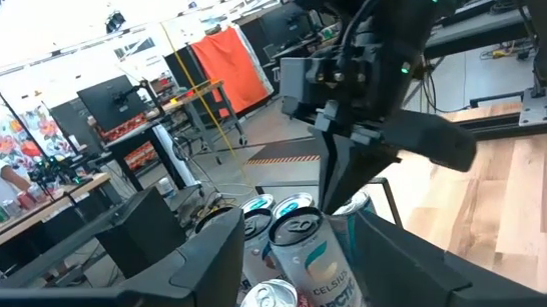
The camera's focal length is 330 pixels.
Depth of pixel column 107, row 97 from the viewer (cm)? approx. 308.5 cm
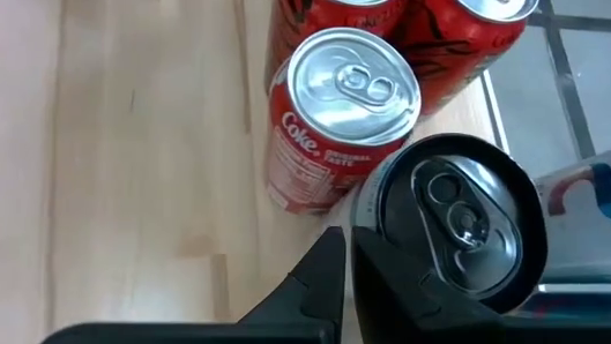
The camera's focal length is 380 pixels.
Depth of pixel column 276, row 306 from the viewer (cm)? approx. 6.2 cm
